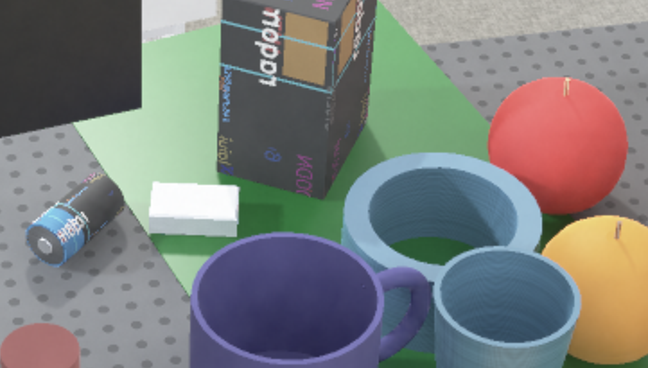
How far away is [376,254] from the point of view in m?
1.093

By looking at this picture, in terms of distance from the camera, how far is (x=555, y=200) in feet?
3.816

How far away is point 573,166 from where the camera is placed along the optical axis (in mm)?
1151

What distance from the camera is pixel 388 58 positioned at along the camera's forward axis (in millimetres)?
1297

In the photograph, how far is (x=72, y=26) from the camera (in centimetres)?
99.2

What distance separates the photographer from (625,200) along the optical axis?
121.1cm

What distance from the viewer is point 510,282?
1.040m

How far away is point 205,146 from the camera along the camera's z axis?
1226 millimetres
